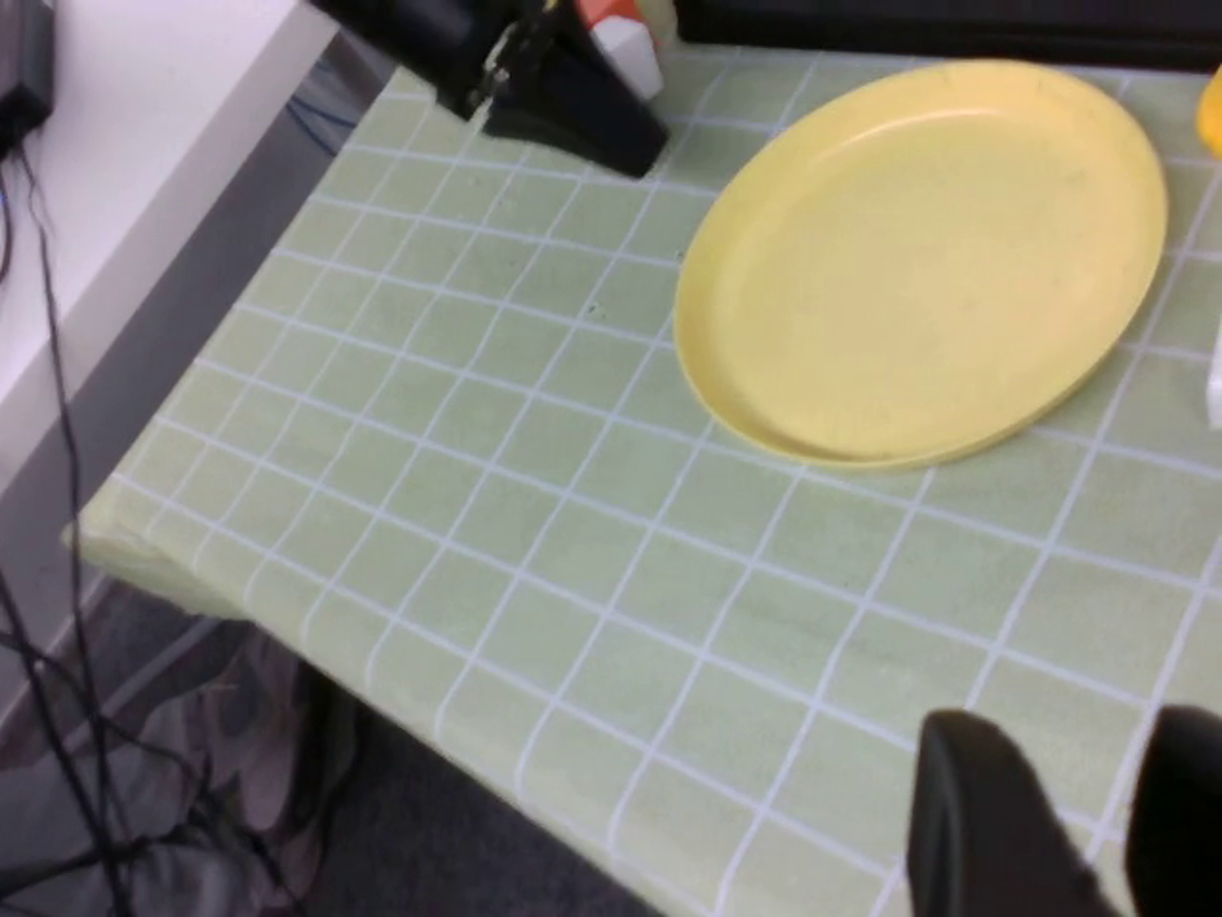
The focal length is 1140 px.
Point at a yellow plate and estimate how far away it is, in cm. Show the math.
Pixel: (930, 256)
Opposite edges: (715, 412), (1131, 120)
Size in the image = √((1131 − 715)² + (412 − 120)²) = 508 px
Real size ≈ 18.4 cm
Distance = focal length × real size / size in the image = 1140 × 18.4 / 508 = 41.3 cm
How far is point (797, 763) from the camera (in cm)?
38.5
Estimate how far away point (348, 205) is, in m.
0.68
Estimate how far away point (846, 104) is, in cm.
49.7
